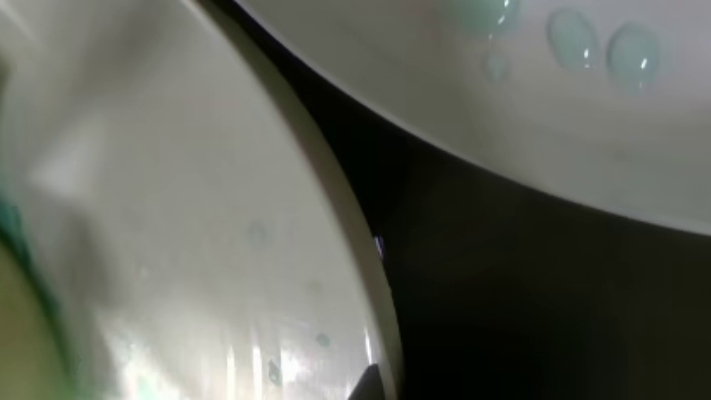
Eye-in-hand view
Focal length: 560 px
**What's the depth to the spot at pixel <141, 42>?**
116 mm

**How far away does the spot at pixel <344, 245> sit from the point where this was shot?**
100 mm

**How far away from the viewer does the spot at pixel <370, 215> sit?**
100 mm

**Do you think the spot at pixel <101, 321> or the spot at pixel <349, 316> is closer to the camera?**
The spot at pixel <349, 316>

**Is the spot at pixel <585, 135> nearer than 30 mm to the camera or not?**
No

